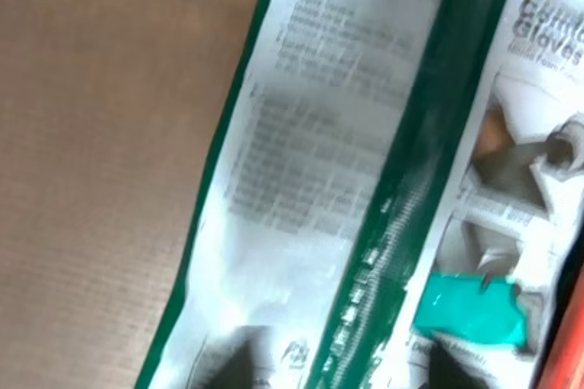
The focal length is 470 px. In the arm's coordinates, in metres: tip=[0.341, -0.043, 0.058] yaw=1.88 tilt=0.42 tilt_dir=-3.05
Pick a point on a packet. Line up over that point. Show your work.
Packet: at (349, 117)
Going straight down, the gripper lands at: (318, 287)
Error right in the image: about 0.009 m
Error up in the image: about 0.053 m
Image right, in the arm's axes = (cos(yaw), sin(yaw)) = (cos(1.88), sin(1.88)) = (-0.304, 0.953)
Image up, in the arm's axes = (-sin(yaw), cos(yaw)) = (-0.953, -0.304)
Move = error right * image right + error up * image up = 0.009 * (-0.304, 0.953) + 0.053 * (-0.953, -0.304) = (-0.053, -0.008) m
New position = tip + move = (0.341, -0.043) + (-0.053, -0.008) = (0.288, -0.051) m
Distance to move = sqrt((-0.053)^2 + (-0.008)^2) = 0.054 m
Lined up already (within 0.02 m)? 0.054 >= 0.02, so no
